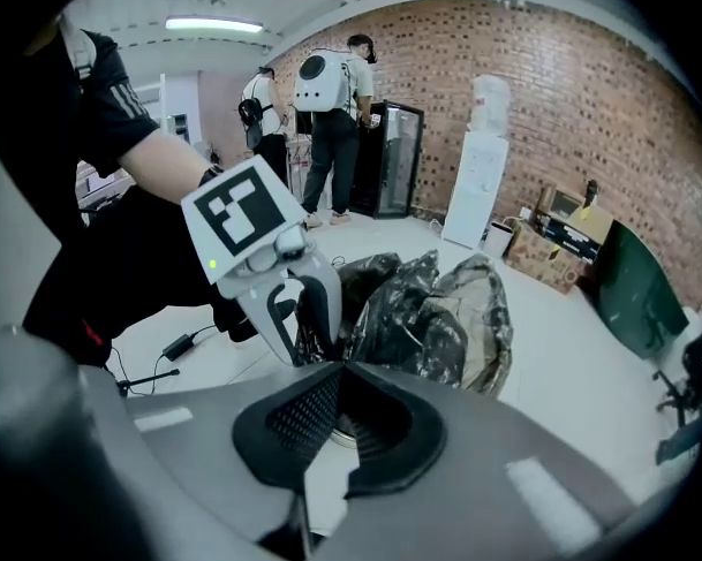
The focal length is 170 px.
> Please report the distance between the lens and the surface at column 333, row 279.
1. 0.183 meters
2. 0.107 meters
1.
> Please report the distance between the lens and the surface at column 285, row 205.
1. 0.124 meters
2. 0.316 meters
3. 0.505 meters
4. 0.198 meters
1.
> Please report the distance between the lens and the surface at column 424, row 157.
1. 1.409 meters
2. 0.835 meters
1.
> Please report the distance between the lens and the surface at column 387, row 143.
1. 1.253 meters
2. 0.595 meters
1.
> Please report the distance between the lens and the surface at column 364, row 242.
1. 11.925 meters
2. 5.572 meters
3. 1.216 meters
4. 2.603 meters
3.
